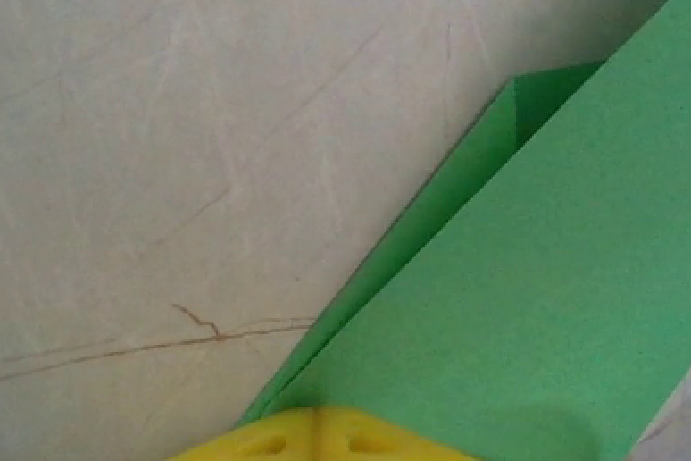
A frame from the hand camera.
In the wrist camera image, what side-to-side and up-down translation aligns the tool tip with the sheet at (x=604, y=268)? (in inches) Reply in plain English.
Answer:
Needs 1.6 inches to the right and 0.7 inches up to point at the sheet at (x=604, y=268).
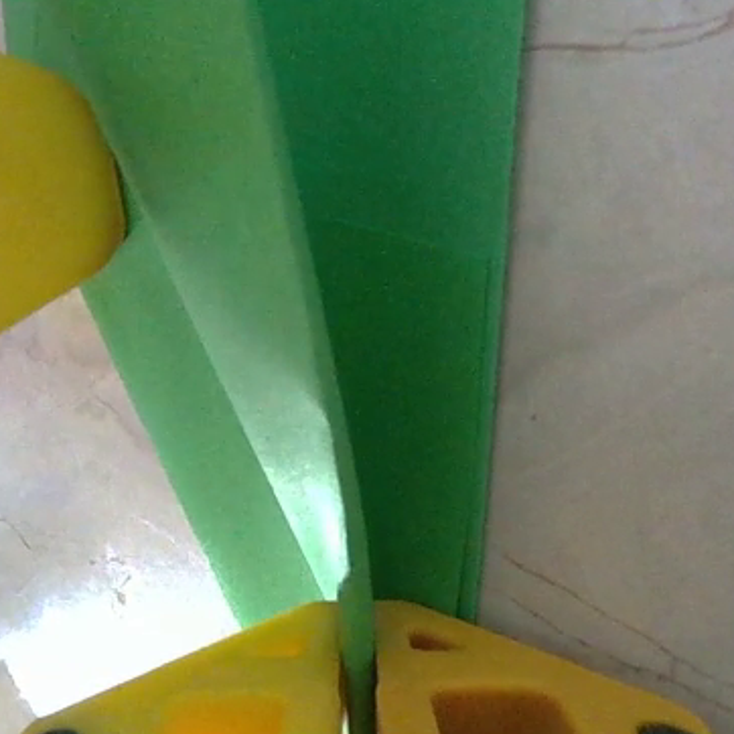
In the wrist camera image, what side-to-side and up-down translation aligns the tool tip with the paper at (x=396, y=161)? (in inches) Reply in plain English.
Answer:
Needs 0.1 inches to the right and 2.2 inches up to point at the paper at (x=396, y=161).
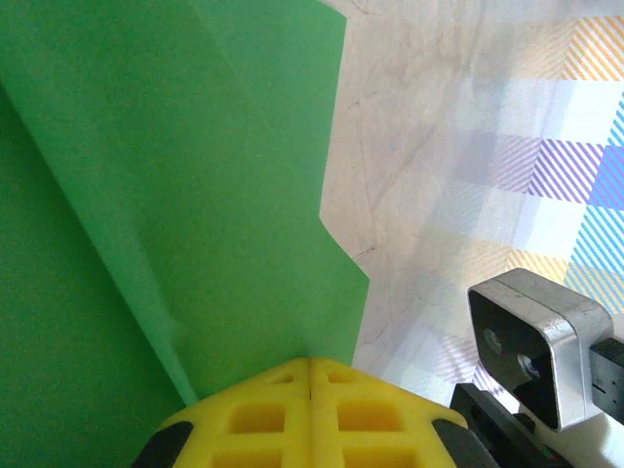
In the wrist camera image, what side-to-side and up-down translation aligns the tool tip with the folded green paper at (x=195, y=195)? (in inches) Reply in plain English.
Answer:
Needs 0.9 inches to the left and 1.9 inches up to point at the folded green paper at (x=195, y=195).
